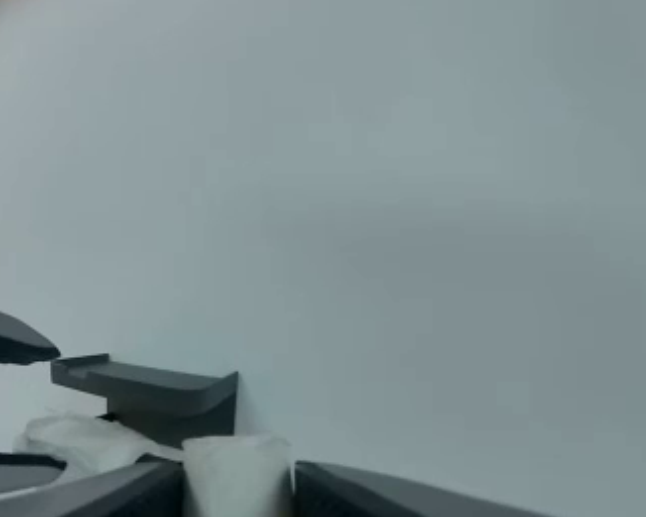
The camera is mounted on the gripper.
Question: What's the depth to the surface at 424,118, in centimetres? Return JSON.
Answer: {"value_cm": 30.0}

Question: What distance separates the surface at 271,164 from the camera, in centimetres? Return JSON.
Answer: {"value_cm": 30.0}

Question: Distance of the surface at 424,118 relative to the surface at 426,91, in centimetres? Return JSON.
Answer: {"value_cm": 3.3}

Question: what depth is the surface at 426,91 at
(in centimetres) Return JSON.
Answer: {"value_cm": 30.7}

Question: Which is closer: the surface at 394,162, the surface at 251,495? Return JSON.
Answer: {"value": "surface at 251,495"}

Question: how far away is the surface at 7,194 from the camera in this shot
(in centimetres) Return JSON.
Answer: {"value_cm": 33.3}

Question: What depth would a depth sensor at the camera report for the surface at 225,43, in centimetres? Return JSON.
Answer: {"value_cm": 34.0}

Question: distance from the surface at 271,164 to the surface at 225,43, in centimetres? Return JSON.
Answer: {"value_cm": 19.5}

